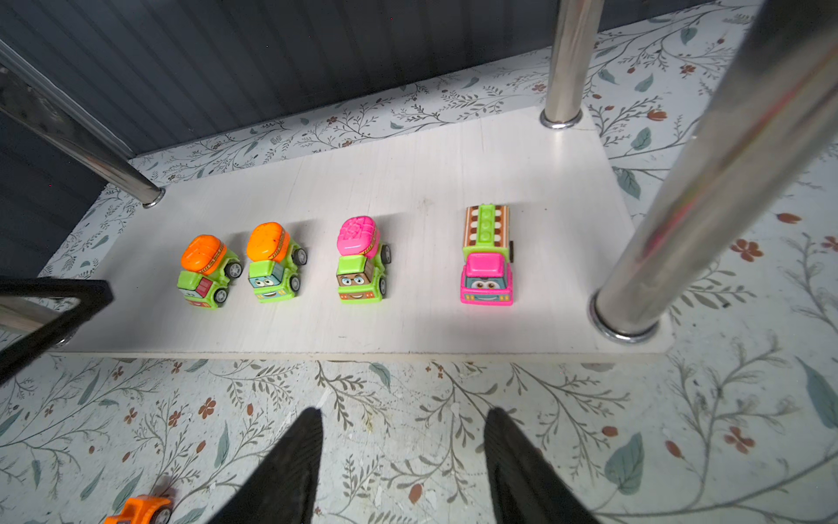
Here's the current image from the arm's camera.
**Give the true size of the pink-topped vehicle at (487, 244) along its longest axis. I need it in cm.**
approx. 5.4 centimeters

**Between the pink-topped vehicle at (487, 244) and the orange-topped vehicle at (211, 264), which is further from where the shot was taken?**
the orange-topped vehicle

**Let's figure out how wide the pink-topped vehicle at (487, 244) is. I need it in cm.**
approx. 2.7 centimeters

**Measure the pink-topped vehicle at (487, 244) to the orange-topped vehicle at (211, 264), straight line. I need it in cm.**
approx. 20.9 centimeters

